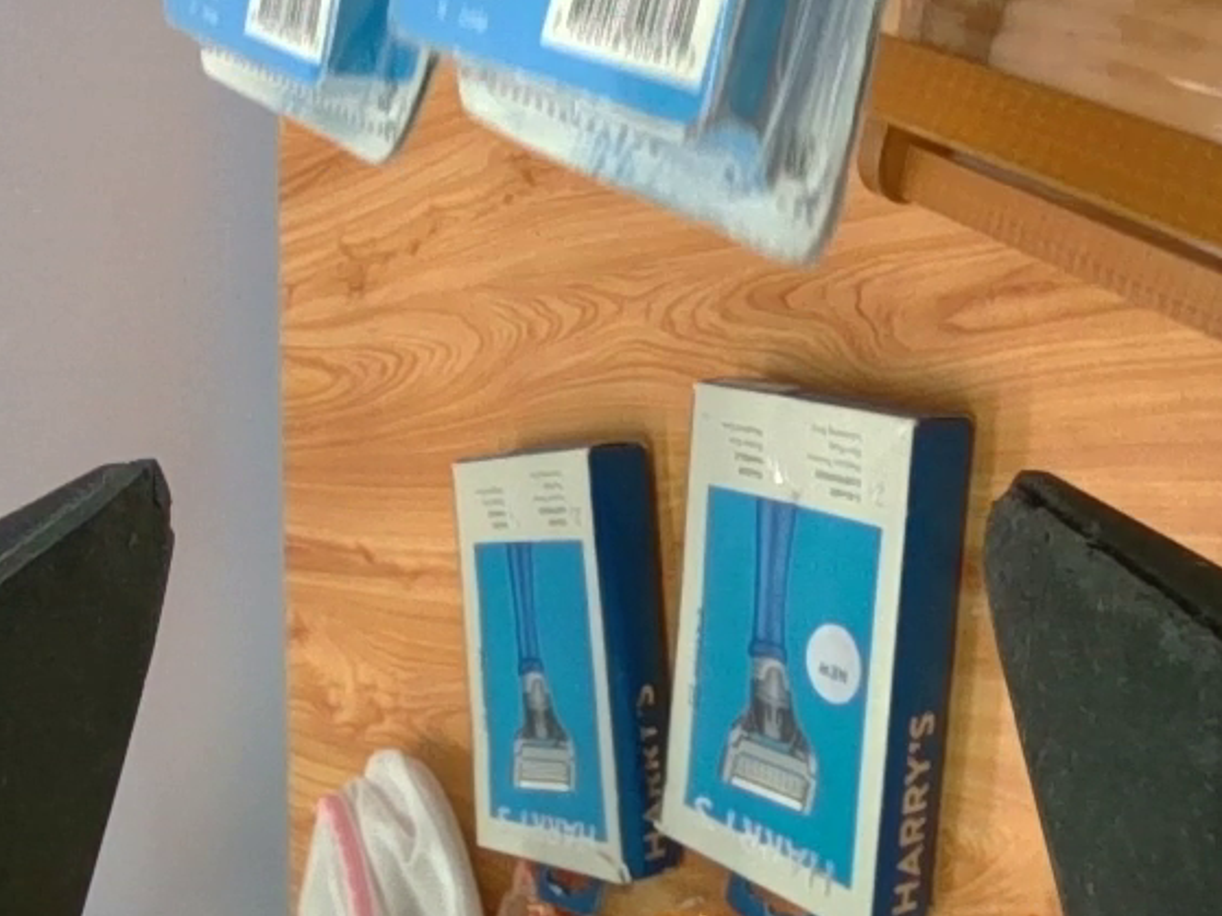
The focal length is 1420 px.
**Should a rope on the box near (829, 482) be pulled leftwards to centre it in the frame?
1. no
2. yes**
2

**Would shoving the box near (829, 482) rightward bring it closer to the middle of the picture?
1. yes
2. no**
2

